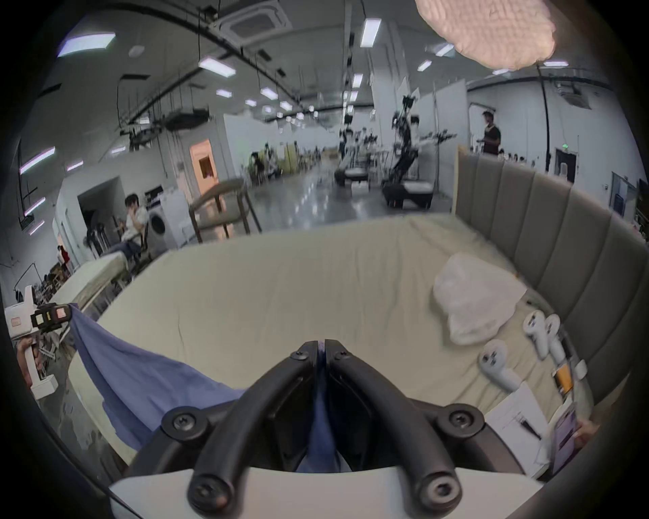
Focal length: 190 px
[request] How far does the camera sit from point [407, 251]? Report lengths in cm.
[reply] 66.9cm
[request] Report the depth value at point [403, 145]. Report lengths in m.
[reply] 2.112m
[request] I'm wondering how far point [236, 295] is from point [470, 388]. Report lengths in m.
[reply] 0.691m
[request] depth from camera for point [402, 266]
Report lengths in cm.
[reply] 60.3cm
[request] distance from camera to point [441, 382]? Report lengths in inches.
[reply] 11.1in
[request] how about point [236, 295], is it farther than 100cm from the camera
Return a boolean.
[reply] false
